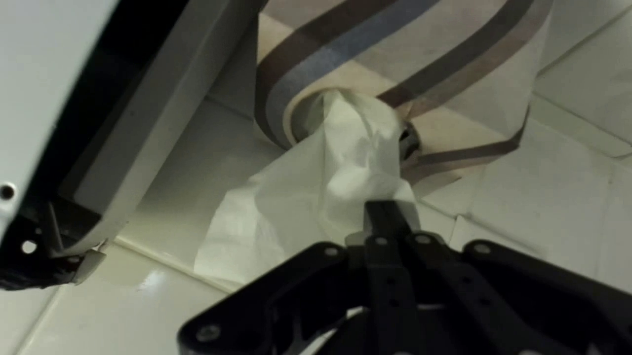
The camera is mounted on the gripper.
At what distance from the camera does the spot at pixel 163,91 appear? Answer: Roughly 163 mm.
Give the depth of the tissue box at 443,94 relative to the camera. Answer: About 140 mm.
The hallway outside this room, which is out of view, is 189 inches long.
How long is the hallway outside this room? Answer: The hallway is 189 inches long.
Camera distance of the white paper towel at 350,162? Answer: 155 mm or so.
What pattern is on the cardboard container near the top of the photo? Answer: It has curved brown and bluish-grey stripes on a pale background.
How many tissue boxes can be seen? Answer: One
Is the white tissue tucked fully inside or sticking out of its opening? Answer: Sticking out
